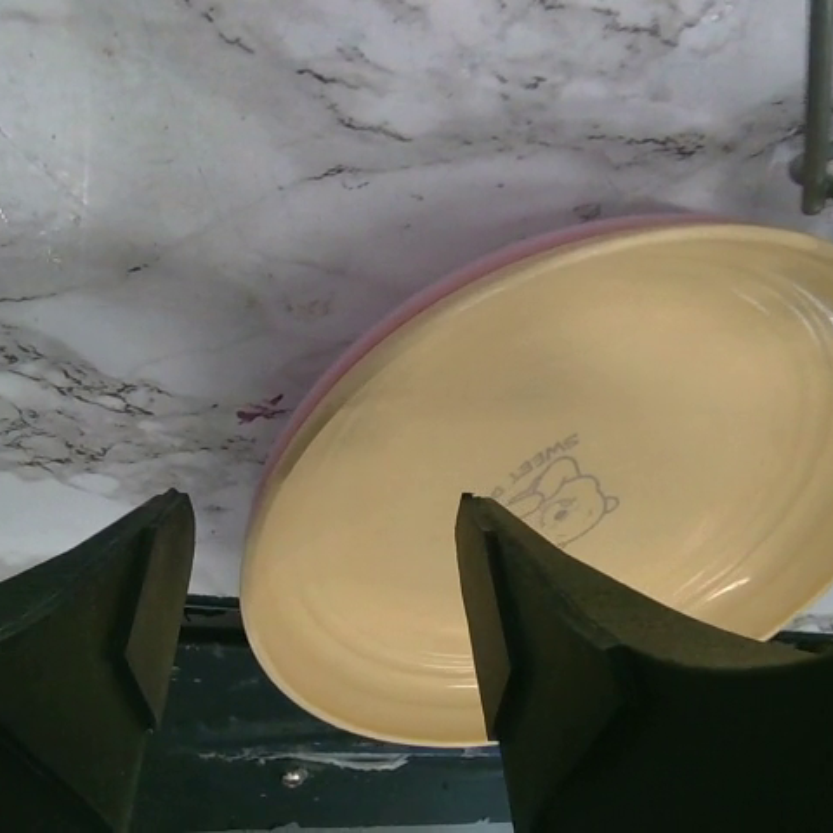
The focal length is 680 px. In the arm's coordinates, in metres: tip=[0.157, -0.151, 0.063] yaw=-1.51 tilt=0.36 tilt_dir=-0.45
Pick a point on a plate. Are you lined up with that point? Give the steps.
Plate: at (679, 398)
Spot straight below the gripper: (311, 457)
Error right in the image ≈ 0.109 m
Error up in the image ≈ -0.003 m
Image right, in the arm's axes = (cos(yaw), sin(yaw)) = (cos(-1.51), sin(-1.51)) = (0.061, -0.998)
Image up, in the arm's axes = (-sin(yaw), cos(yaw)) = (0.998, 0.061)
Move = error right · image right + error up · image up = 0.109 · (0.061, -0.998) + (-0.003) · (0.998, 0.061) = (0.004, -0.109) m
Target = tip + move = (0.157, -0.151) + (0.004, -0.109) = (0.161, -0.260) m
Distance to move = √(0.004² + (-0.109)²) = 0.109 m
Lined up (within 0.02 m)? 0.109 ≥ 0.02, so no
